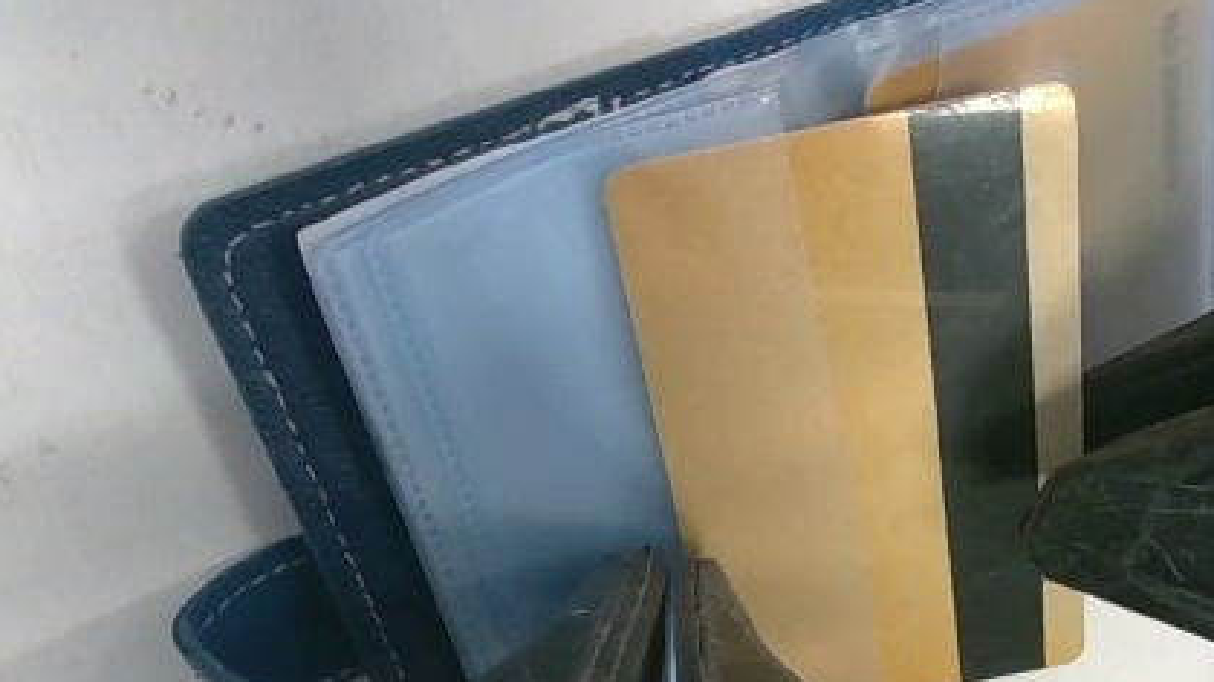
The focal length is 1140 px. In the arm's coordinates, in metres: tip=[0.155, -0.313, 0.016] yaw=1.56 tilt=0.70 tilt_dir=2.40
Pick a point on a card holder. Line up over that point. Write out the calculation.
Card holder: at (819, 59)
Where the gripper would land: (646, 549)
Gap right in the image ≈ 0.022 m
Gap up in the image ≈ 0.063 m
Image right, in the arm's axes = (cos(yaw), sin(yaw)) = (cos(1.56), sin(1.56)) = (0.011, 1.000)
Image up, in the arm's axes = (-sin(yaw), cos(yaw)) = (-1.000, 0.011)
Move = gap right × image right + gap up × image up = 0.022 × (0.011, 1.000) + 0.063 × (-1.000, 0.011) = (-0.063, 0.023) m
New position = tip + move = (0.155, -0.313) + (-0.063, 0.023) = (0.092, -0.290) m
Distance to move = √((-0.063)² + 0.023²) = 0.067 m
Already lined up (within 0.02 m)? 0.067 ≥ 0.02, so no
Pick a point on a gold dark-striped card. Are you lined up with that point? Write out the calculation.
Gold dark-striped card: at (851, 290)
Where the gripper would land: (646, 549)
Gap right in the image ≈ 0.024 m
Gap up in the image ≈ 0.036 m
Image right, in the arm's axes = (cos(yaw), sin(yaw)) = (cos(1.56), sin(1.56)) = (0.011, 1.000)
Image up, in the arm's axes = (-sin(yaw), cos(yaw)) = (-1.000, 0.011)
Move = gap right × image right + gap up × image up = 0.024 × (0.011, 1.000) + 0.036 × (-1.000, 0.011) = (-0.036, 0.024) m
New position = tip + move = (0.155, -0.313) + (-0.036, 0.024) = (0.119, -0.289) m
Distance to move = √((-0.036)² + 0.024²) = 0.043 m
Lined up (within 0.02 m)? 0.043 ≥ 0.02, so no
